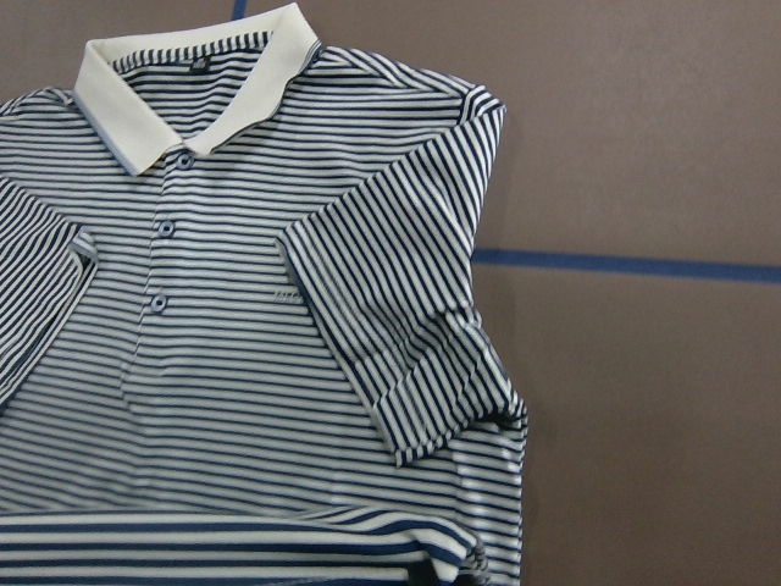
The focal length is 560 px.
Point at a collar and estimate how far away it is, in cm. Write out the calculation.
Location: (137, 134)
Endpoints: (85, 112), (298, 73)
Apparent span = √((298 − 85)² + (112 − 73)²) = 217 px
Real span ≈ 16.0 cm
Depth = focal length × real span ÷ apparent span = 560 × 16.0 ÷ 217 = 41.3 cm
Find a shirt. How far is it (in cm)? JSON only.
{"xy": [242, 332], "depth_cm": 35.4}
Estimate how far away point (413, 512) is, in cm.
30.8
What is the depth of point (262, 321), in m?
0.353
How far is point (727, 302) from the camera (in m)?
0.312
